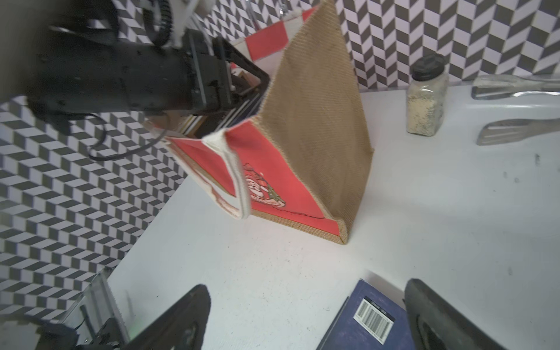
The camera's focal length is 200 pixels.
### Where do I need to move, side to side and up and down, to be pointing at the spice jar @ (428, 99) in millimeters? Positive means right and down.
(210, -58)

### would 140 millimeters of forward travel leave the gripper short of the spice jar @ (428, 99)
yes

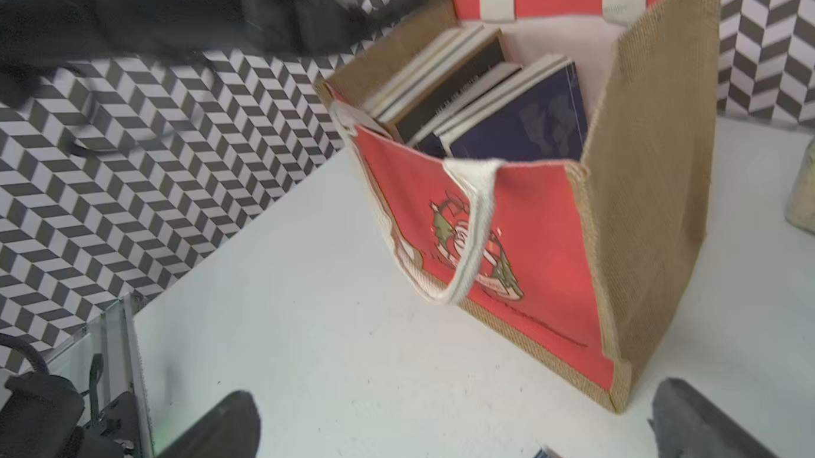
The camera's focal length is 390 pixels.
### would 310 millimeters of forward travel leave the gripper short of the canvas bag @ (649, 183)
no

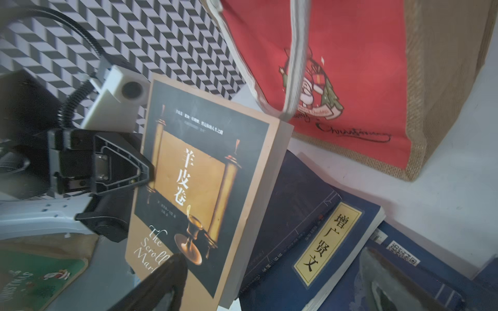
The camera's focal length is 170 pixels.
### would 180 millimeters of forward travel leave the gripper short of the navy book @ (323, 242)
no

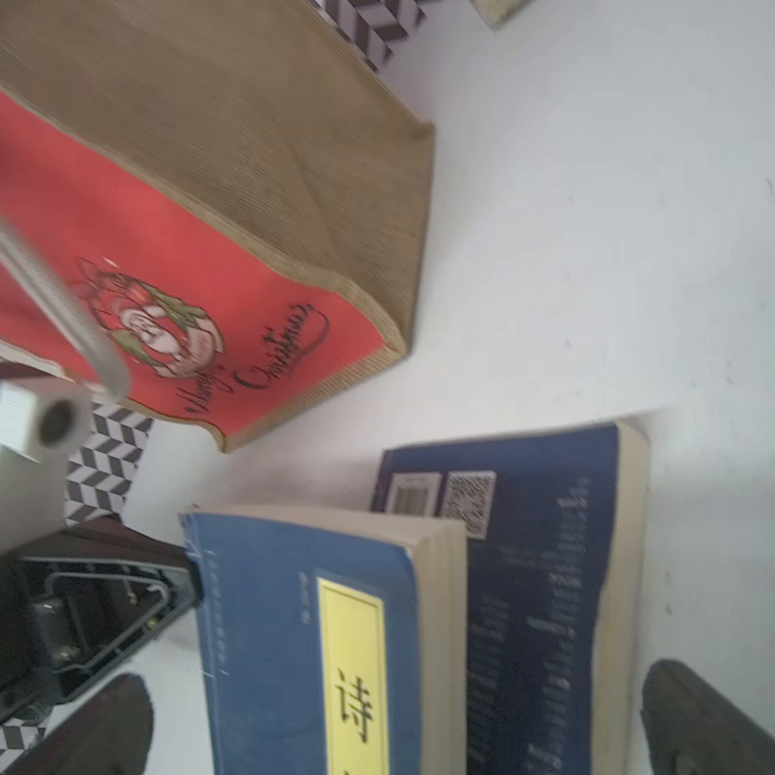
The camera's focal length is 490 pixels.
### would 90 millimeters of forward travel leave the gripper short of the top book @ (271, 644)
no

